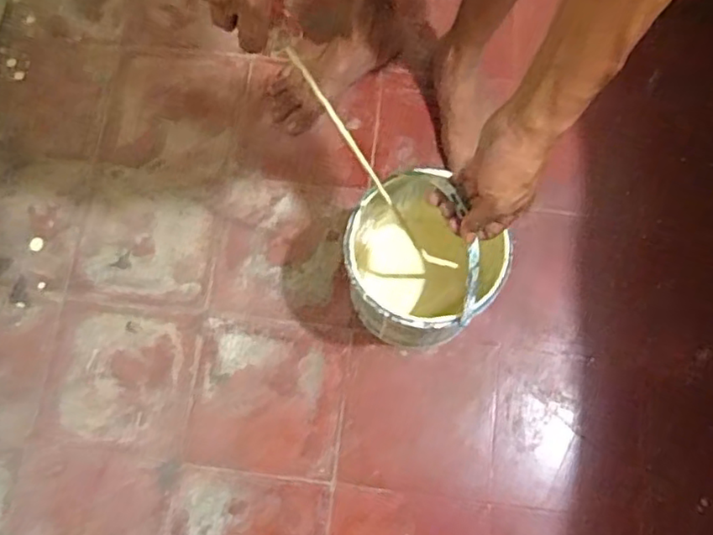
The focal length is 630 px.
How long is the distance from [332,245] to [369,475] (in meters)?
0.31

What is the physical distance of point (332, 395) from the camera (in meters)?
0.83

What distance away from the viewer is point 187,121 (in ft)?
3.03

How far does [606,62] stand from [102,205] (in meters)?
0.71

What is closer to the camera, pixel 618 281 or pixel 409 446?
pixel 409 446

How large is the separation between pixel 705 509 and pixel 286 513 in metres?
0.53

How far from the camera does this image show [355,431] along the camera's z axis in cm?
81.9

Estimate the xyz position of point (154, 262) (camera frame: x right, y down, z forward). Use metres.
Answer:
(-0.280, -0.006, 0.870)

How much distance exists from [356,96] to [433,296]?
1.066 feet

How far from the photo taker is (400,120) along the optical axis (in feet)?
3.02

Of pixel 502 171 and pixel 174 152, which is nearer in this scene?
pixel 502 171

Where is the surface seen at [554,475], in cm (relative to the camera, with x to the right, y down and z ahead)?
(25.3, 26.6, 80.1)

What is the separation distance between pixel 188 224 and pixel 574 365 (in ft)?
1.85

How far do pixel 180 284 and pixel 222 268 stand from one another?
6.1 cm

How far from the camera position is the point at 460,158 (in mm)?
871

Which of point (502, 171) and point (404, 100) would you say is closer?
point (502, 171)

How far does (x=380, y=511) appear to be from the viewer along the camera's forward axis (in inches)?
31.37

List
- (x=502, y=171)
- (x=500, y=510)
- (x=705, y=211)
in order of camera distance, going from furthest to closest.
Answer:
(x=705, y=211) → (x=500, y=510) → (x=502, y=171)

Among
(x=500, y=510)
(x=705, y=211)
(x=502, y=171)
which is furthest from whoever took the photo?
(x=705, y=211)

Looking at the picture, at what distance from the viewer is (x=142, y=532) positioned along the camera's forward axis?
78.5 centimetres

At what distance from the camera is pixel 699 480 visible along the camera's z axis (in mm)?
796

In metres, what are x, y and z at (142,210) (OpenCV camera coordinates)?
(-0.304, -0.082, 0.890)

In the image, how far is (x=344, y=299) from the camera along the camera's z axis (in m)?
0.86
